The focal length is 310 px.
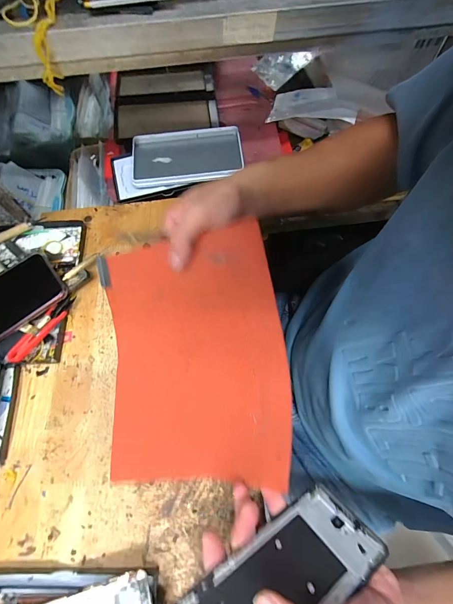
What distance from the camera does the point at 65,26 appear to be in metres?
0.256

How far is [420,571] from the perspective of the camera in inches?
10.57

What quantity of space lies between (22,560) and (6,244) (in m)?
0.368

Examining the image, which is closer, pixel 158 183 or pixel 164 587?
pixel 164 587

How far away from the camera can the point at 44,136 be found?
62.5 cm

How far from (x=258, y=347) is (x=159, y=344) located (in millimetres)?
111

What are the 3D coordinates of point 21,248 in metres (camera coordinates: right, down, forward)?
(-0.292, -0.078, 0.427)

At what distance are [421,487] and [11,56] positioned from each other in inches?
21.46

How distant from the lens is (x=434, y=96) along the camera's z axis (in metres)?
0.261

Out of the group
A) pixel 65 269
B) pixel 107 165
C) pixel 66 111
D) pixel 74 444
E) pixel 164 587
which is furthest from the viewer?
pixel 66 111

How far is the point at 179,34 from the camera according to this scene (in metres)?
0.265

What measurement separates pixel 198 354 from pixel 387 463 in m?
0.219

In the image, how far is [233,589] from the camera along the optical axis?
0.238 m

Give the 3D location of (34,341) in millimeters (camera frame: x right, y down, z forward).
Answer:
(-229, 45, 365)

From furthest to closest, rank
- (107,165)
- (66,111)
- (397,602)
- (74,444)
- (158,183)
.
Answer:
(66,111) → (107,165) → (158,183) → (74,444) → (397,602)

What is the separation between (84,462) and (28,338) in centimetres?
15.7

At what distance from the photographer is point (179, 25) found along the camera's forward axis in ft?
0.850

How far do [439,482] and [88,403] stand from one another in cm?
35.3

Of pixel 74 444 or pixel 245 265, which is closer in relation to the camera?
pixel 245 265

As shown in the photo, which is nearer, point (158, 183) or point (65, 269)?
point (65, 269)

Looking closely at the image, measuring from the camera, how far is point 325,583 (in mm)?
238

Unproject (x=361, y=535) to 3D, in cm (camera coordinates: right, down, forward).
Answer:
(11.0, 18.9, 26.6)

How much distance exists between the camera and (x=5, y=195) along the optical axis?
15.52 inches
